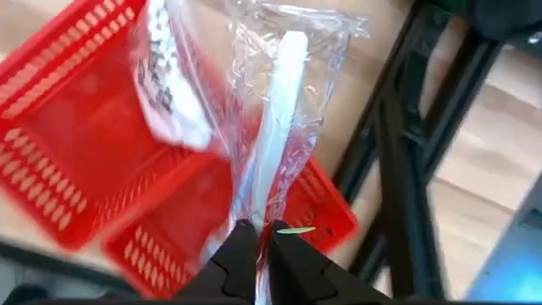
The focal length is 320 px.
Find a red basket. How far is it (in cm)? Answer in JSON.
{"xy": [45, 123], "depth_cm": 24.2}
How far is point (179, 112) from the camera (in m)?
0.186
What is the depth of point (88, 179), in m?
0.253
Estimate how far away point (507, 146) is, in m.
0.290
